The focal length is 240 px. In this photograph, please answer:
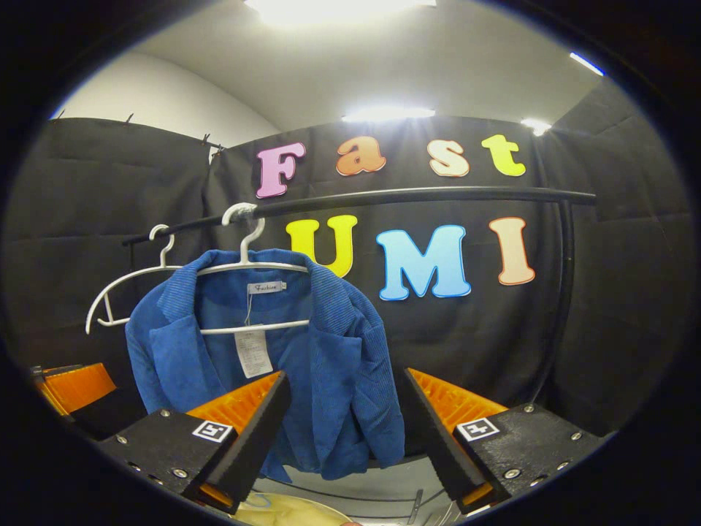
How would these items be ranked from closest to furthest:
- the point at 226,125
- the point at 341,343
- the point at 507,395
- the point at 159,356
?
the point at 159,356
the point at 341,343
the point at 507,395
the point at 226,125

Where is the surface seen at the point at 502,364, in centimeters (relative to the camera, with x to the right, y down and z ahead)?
(67.7, 50.3, 79.1)

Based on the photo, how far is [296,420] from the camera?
32.2cm

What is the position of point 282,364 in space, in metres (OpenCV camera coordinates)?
(-0.106, 0.180, 0.323)

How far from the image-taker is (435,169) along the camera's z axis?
0.917 m

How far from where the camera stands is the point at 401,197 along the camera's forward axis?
24.1cm

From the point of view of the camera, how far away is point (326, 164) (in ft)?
3.392

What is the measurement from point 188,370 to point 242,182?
1.164 metres

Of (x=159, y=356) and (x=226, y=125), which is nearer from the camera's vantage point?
(x=159, y=356)

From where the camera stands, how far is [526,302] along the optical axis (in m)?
0.768

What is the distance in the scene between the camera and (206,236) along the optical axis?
3.526 feet

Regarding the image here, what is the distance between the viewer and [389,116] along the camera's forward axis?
3.243 feet

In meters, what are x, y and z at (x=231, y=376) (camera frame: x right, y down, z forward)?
(-0.180, 0.193, 0.282)

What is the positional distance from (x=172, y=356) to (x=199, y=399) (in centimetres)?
6.7

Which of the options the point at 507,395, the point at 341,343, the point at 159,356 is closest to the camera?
the point at 159,356

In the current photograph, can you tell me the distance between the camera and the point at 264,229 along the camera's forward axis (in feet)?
3.487

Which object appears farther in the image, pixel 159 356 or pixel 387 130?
pixel 387 130

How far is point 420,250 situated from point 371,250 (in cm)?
20.1

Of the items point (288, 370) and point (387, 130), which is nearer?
point (288, 370)

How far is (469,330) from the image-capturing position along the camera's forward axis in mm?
829

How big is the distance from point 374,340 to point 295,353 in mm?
124

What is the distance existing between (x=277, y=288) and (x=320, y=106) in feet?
9.288

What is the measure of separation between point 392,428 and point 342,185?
1.025m
